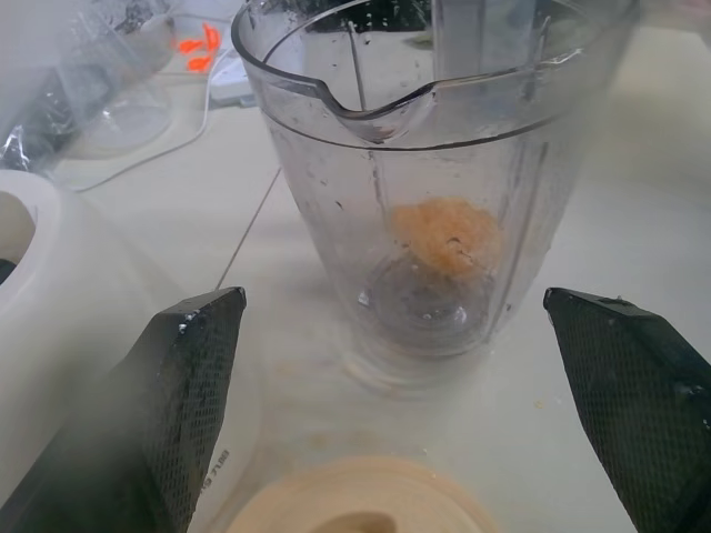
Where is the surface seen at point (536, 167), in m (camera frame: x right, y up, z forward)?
(0.056, 0.030, 0.132)

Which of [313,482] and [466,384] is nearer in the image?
[313,482]

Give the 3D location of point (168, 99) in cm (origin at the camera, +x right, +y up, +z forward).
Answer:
(-21.0, 19.3, 50.5)

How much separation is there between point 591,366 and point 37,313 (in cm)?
13.7

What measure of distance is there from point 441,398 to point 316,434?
6.7 centimetres

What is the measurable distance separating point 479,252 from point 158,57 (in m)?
0.536

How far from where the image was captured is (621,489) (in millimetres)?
73

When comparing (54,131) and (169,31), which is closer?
(54,131)

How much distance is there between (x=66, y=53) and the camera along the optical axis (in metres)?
0.412

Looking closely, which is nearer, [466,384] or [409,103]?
[409,103]

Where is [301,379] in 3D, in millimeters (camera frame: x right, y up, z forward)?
(-28, -64, 248)

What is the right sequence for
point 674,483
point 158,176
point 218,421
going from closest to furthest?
point 674,483, point 218,421, point 158,176

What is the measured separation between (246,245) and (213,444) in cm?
25.6

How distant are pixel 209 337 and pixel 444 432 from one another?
0.558 ft

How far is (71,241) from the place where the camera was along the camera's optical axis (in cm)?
13.4

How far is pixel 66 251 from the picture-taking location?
131 mm

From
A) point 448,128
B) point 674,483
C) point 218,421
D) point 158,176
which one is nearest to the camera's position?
point 674,483

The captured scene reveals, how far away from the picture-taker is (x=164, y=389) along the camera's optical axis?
62mm

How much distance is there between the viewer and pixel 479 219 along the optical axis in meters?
0.149

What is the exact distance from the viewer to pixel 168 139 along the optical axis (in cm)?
44.8

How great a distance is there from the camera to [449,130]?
107mm

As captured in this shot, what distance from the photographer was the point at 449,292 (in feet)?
0.633

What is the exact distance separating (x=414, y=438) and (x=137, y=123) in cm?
43.3
